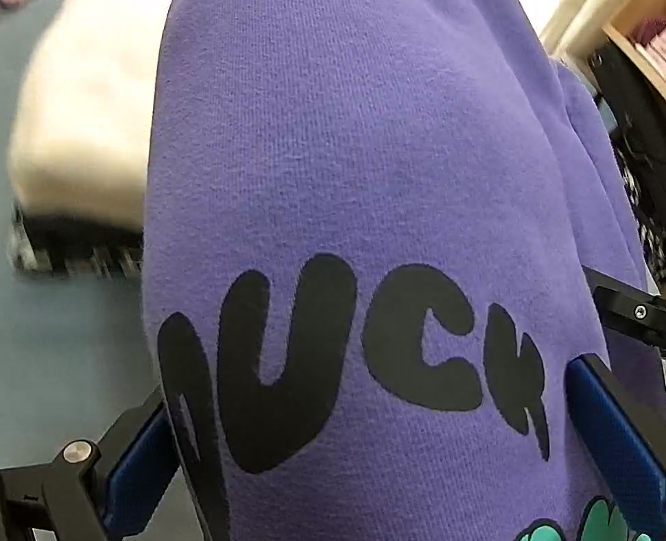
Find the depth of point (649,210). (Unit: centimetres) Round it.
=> 95 cm
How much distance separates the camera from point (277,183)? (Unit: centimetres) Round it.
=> 7 cm
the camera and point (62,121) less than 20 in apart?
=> yes
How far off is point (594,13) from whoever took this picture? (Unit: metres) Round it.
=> 1.01 m
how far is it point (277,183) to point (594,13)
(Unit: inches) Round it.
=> 60 in
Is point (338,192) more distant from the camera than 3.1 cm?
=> yes
